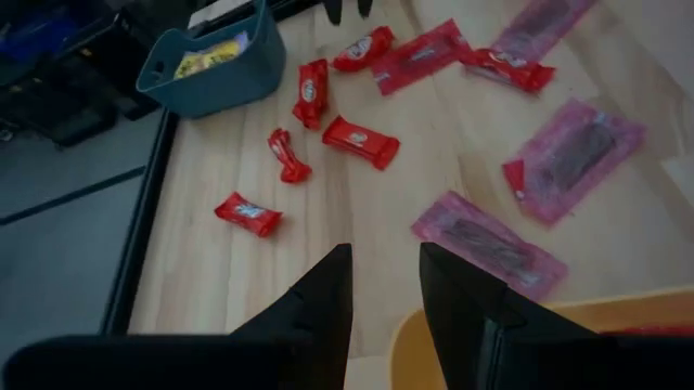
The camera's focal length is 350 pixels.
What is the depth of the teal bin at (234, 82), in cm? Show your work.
Physical span ≈ 20.8 cm
Opposite edges: (139, 90), (281, 41)
Span in the image = √((281 − 139)² + (90 − 41)²) = 150 px
Depth = focal length × physical span / span in the image = 350 × 20.8 / 150 = 48.5 cm
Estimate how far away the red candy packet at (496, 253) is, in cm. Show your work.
Physical span ≈ 11.4 cm
Opposite edges: (428, 209), (551, 289)
Span in the image = √((551 − 428)² + (289 − 209)²) = 147 px
Depth = focal length × physical span / span in the image = 350 × 11.4 / 147 = 27.1 cm
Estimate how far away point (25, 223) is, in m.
2.250
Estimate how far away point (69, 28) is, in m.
2.383
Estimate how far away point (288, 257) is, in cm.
35.1
